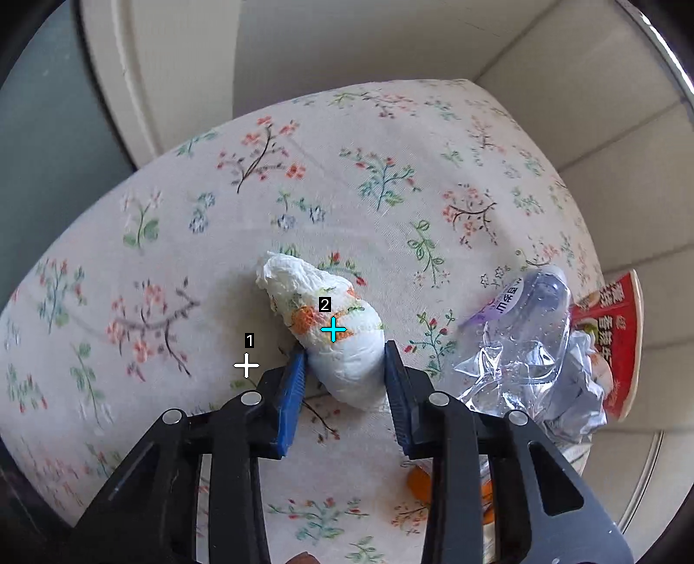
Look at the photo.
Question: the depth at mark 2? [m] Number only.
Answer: 0.103

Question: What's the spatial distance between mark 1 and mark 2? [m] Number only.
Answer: 0.050

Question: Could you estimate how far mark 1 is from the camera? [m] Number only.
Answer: 0.118

